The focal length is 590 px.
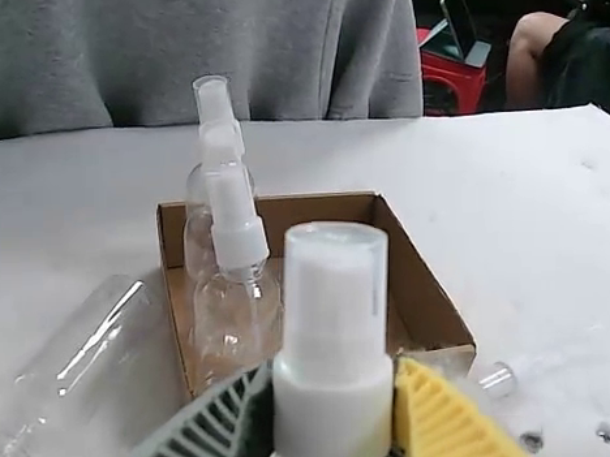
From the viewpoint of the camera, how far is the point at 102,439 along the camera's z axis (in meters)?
0.308

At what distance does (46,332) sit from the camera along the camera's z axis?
35.6 centimetres

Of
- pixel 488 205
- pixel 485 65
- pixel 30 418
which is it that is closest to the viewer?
pixel 30 418

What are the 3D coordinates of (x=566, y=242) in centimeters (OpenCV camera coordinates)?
(22.4, 1.2, 49.5)

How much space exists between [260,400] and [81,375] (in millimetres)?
261

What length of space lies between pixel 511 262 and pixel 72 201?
34.4 cm

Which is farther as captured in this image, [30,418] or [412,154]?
[412,154]

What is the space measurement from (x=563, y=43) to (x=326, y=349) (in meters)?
1.471

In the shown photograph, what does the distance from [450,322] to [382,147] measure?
0.949 ft

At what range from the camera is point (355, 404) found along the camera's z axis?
10.6cm

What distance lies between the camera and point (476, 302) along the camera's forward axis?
0.420m

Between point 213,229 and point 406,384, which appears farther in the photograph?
point 213,229

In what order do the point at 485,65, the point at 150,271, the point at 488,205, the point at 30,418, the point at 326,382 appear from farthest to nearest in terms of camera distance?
the point at 485,65, the point at 488,205, the point at 150,271, the point at 30,418, the point at 326,382

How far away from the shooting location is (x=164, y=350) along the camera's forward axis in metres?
0.359

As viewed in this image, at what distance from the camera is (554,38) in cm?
140.1

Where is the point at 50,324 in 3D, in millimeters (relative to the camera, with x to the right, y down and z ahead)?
(-153, 58, 360)

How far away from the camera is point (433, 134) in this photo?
0.617 meters

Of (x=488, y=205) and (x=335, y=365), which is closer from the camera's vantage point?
(x=335, y=365)

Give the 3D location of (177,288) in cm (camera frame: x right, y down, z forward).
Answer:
(-8.4, 4.0, 39.1)

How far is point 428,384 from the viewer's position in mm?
106

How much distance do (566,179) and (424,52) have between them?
3.726ft

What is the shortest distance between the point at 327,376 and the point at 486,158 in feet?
1.741

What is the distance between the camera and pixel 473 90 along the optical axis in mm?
1653
